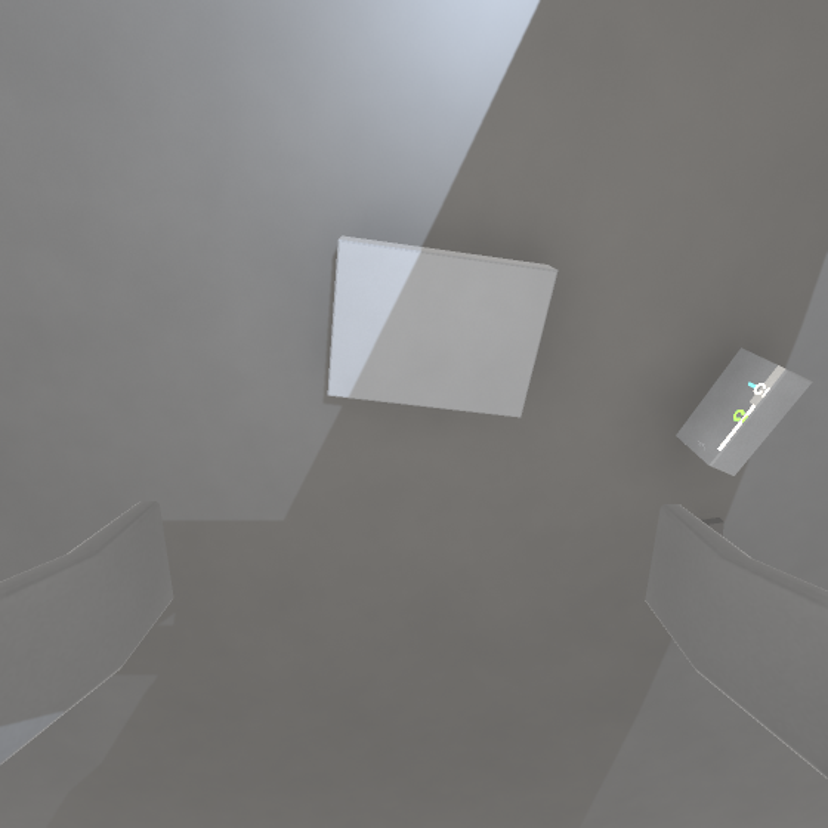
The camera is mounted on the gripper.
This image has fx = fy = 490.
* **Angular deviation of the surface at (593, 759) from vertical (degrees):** 90 degrees
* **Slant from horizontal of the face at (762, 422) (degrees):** 0 degrees
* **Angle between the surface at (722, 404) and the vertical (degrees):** 0 degrees
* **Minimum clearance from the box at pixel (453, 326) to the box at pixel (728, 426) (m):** 0.09 metres
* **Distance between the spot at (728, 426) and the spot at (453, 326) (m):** 0.14 metres
